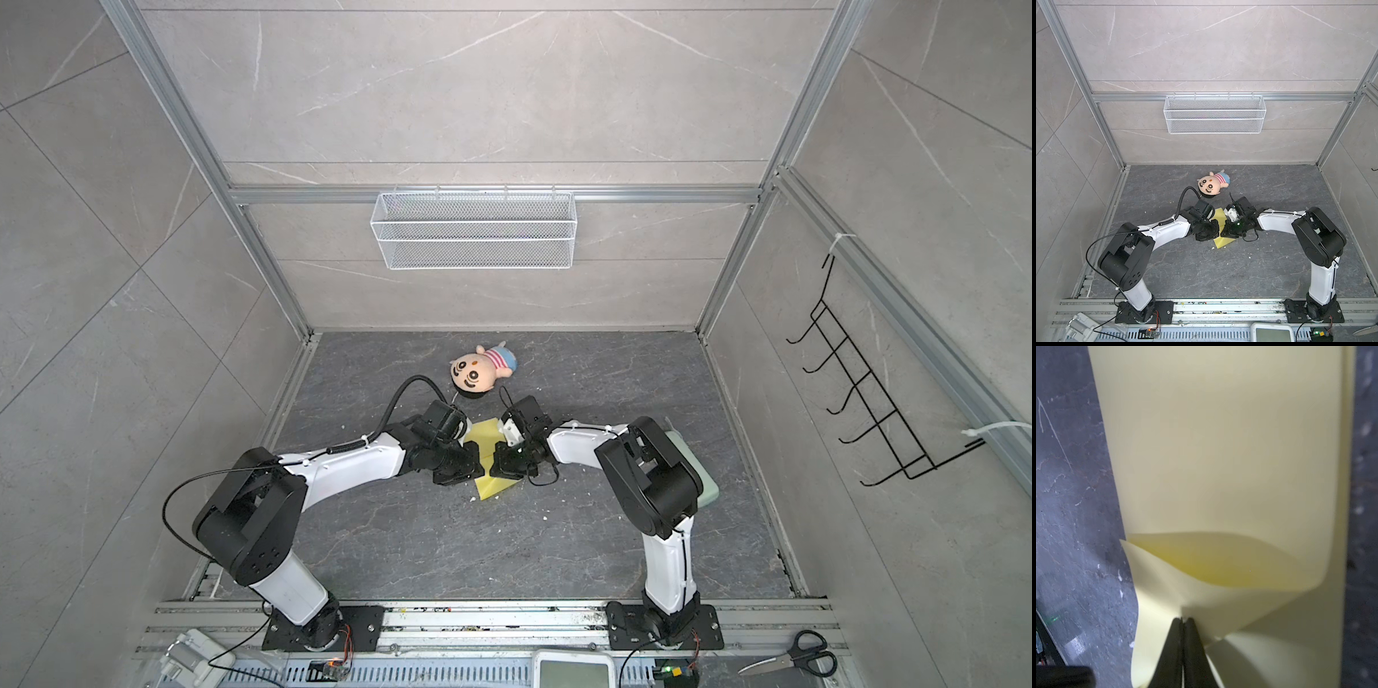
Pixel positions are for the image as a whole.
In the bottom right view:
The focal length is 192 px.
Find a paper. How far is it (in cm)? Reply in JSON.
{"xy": [1219, 464], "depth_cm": 6.7}
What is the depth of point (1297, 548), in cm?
5.8
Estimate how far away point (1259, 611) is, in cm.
7.0
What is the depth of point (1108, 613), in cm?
15.6
